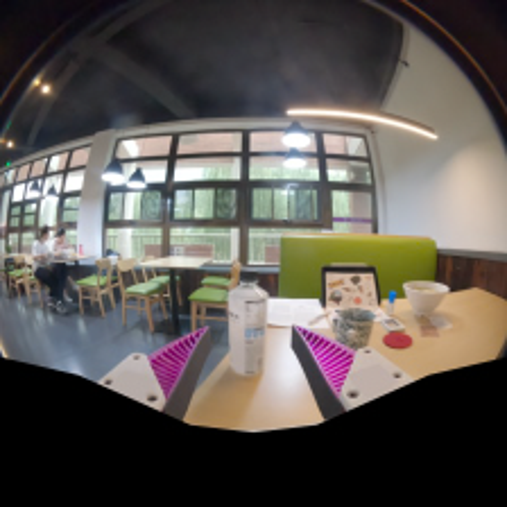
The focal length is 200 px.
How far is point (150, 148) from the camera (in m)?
2.946
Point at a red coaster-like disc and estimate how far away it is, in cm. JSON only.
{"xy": [394, 340], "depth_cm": 35.2}
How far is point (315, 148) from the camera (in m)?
3.018
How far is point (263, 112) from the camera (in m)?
2.758
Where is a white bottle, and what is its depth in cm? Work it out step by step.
Location: (247, 302)
Opposite edges: (229, 323), (265, 323)
Size in pixels = 265 - 229 = 36 px
True size: about 6.1 cm
Depth = focal length * true size / size in pixels = 200 * 6.1 / 36 = 33.9 cm
